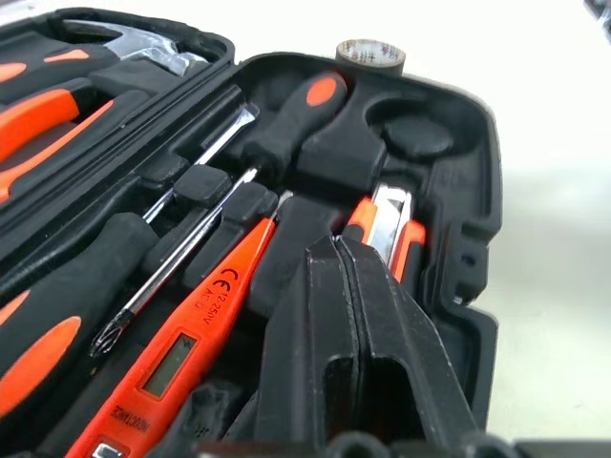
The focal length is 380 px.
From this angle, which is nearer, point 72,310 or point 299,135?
point 72,310

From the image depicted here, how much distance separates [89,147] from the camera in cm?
14.3

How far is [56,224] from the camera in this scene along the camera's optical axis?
12.1cm

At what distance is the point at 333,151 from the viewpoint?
0.162 metres

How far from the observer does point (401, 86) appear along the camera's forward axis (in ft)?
0.658

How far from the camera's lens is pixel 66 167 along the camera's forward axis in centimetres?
13.6

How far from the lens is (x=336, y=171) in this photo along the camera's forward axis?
15.8cm

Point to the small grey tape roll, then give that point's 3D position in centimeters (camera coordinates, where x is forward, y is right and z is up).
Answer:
[369, 52], at (25.3, 4.4, 12.1)

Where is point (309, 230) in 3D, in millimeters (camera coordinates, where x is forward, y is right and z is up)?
(131, 2, 0)

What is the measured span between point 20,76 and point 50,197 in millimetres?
87

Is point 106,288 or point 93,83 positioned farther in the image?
point 93,83

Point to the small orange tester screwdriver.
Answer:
(205,334)

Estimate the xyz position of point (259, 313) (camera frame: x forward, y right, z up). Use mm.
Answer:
(110, -13, -24)

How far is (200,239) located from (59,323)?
0.159 feet

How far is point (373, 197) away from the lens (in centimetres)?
15.1

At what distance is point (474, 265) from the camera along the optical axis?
0.121 meters

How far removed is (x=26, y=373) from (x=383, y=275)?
0.308 feet

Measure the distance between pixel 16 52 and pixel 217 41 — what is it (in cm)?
10.2

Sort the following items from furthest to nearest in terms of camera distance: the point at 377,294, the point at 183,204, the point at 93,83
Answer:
the point at 93,83
the point at 183,204
the point at 377,294
